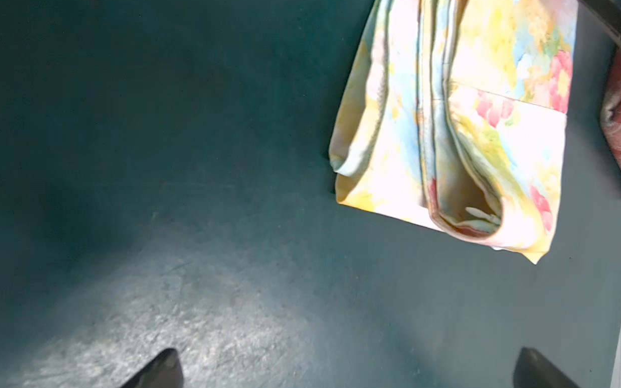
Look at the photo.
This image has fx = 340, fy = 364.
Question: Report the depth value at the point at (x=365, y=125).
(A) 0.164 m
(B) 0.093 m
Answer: (A)

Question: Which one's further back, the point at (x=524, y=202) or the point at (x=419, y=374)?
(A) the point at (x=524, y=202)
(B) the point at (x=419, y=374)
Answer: (B)

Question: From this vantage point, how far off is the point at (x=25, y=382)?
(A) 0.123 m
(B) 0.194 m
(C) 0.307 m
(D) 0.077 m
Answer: (A)

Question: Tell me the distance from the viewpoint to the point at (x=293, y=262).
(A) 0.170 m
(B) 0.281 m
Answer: (A)

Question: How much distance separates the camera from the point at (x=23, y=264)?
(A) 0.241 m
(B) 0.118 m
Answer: (B)

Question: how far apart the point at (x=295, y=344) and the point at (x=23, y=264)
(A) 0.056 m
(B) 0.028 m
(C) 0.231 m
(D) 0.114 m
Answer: (D)

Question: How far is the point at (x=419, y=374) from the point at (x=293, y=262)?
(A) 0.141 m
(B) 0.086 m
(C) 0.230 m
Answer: (A)

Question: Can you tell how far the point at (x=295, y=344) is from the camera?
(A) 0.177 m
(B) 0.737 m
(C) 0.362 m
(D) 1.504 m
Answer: (A)

